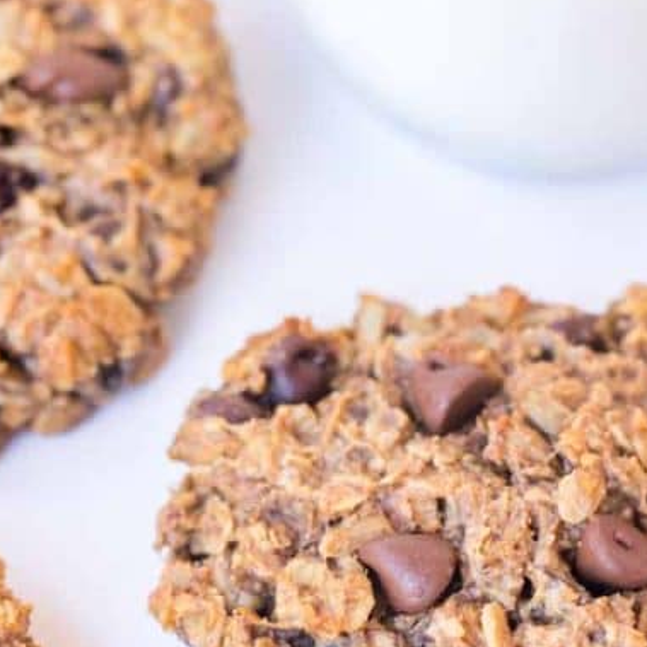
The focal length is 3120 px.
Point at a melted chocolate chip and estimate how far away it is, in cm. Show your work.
Pixel: (74, 77)
Opposite edges: (19, 79), (127, 75)
Size in the image = √((127 - 19)² + (79 - 75)²) = 108 px
True size ≈ 1.3 cm
Depth = focal length · true size / size in the image = 3120 · 1.3 / 108 = 37.6 cm
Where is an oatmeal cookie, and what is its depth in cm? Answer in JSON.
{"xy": [490, 559], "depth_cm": 33.1}
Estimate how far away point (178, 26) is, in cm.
38.2
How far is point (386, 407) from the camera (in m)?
0.347
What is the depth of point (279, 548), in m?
0.338
